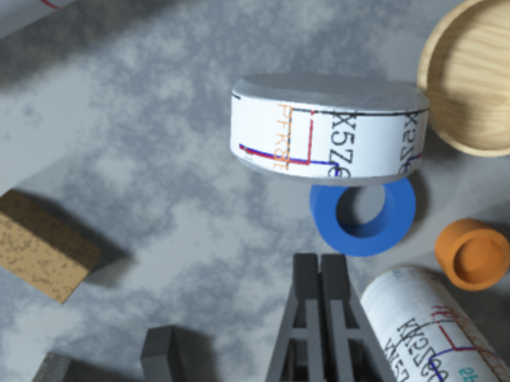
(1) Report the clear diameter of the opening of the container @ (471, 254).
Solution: 0.03 metres
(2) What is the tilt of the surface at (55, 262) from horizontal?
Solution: 0°
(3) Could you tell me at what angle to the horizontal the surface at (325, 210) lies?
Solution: 0°
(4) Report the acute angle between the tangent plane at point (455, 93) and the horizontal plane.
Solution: 0°
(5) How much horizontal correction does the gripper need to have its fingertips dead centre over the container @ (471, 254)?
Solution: 0.13 metres
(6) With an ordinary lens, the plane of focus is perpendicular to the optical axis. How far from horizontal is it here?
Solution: 18°
